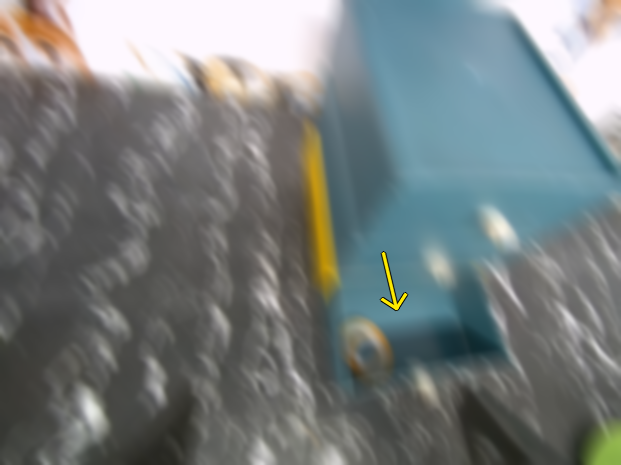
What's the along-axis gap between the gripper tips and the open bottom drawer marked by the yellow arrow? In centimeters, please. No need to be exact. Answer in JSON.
{"result_cm": 22}

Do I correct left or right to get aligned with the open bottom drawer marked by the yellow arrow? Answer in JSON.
{"result": "right"}

